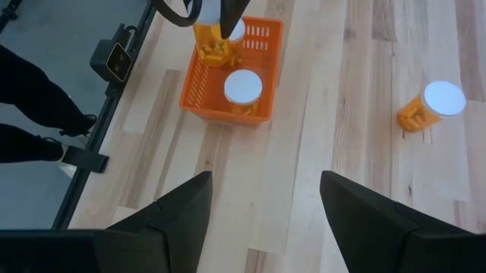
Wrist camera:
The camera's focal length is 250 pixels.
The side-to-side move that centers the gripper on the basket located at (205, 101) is 6.6 cm left.
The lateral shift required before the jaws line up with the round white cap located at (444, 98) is 22.2 cm right.
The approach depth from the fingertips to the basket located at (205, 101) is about 26.0 cm.
